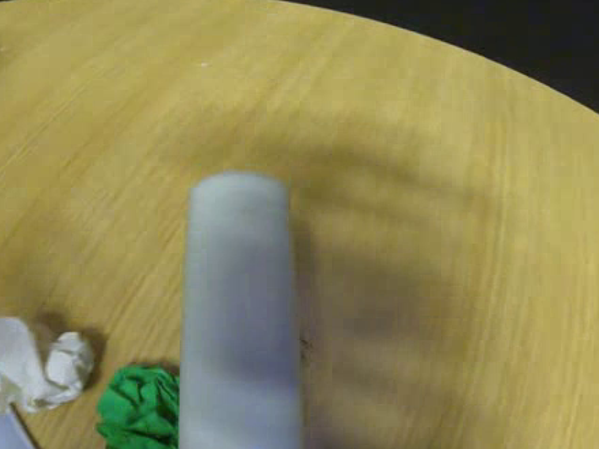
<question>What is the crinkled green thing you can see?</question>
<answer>It looks like a crumpled wad of green paper.</answer>
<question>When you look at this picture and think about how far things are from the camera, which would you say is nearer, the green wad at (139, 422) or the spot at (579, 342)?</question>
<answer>The green wad at (139, 422).</answer>
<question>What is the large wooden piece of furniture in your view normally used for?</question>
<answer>A table is normally used for putting things on, or for working or eating at.</answer>
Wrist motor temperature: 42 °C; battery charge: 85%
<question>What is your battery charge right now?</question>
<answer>My battery charge is 85%.</answer>
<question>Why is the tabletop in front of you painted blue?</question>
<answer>It isn't blue; it's a light wood colour.</answer>
